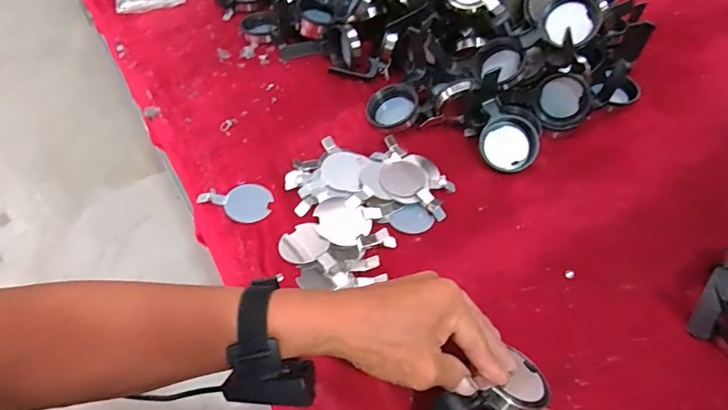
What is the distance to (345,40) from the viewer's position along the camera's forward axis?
2.082 feet

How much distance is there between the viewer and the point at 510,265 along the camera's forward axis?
1.563 feet

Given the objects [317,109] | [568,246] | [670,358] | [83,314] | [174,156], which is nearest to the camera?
[83,314]

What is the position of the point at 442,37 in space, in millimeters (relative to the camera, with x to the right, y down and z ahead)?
(118, -252, 683)

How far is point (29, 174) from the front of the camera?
4.876ft

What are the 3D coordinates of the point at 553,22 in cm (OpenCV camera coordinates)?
(23.6, -22.9, 56.8)

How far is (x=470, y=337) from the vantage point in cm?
33.9

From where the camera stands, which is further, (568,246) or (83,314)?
(568,246)

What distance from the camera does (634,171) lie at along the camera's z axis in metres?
0.564

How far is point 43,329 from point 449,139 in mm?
468

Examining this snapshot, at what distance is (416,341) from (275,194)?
27.4cm

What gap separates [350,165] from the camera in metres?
0.539

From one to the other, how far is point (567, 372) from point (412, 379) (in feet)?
0.605

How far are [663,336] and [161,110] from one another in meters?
0.630

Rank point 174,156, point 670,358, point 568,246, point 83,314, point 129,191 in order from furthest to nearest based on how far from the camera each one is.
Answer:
point 129,191
point 174,156
point 568,246
point 670,358
point 83,314

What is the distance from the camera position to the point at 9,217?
127.1cm

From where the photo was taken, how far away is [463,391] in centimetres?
35.0

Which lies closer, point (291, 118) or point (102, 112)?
point (291, 118)

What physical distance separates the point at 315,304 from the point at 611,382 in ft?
0.936

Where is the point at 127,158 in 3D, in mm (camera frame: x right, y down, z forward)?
(-762, -150, 1463)

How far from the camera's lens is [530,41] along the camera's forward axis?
56.4 centimetres

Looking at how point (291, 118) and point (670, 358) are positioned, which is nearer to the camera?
point (670, 358)

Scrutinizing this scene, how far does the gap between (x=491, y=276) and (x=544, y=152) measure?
0.199 meters
